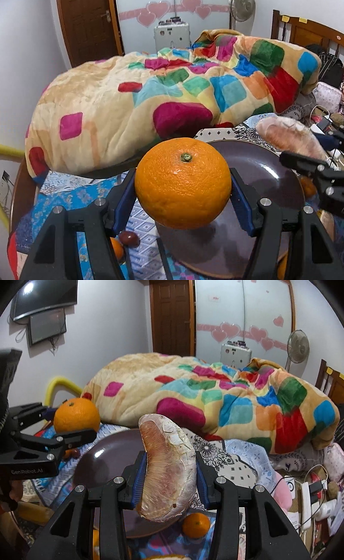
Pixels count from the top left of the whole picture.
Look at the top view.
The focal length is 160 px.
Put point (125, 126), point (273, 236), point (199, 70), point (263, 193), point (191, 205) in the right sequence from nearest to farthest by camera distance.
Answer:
point (273, 236) < point (191, 205) < point (263, 193) < point (125, 126) < point (199, 70)

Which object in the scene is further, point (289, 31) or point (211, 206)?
point (289, 31)

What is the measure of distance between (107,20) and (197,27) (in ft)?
4.368

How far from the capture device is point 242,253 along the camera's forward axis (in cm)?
12.7

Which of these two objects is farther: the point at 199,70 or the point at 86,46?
the point at 86,46

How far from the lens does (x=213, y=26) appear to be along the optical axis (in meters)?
1.575

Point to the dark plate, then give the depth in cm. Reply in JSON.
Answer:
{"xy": [267, 170], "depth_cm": 19.4}

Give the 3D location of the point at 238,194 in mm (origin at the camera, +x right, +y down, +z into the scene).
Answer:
(39, 33, 84)

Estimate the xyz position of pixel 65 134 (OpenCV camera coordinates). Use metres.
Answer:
(-0.323, -0.013, 0.391)

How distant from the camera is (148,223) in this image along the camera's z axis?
0.180 metres

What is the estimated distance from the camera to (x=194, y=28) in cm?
156.7

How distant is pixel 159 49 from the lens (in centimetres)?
141.4

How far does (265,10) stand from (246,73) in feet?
4.441

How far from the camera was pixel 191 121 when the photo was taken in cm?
36.9

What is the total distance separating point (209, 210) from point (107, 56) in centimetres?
259.8

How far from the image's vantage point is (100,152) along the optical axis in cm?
37.4

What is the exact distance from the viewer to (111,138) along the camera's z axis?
1.264 ft

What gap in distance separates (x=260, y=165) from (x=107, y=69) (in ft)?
2.492
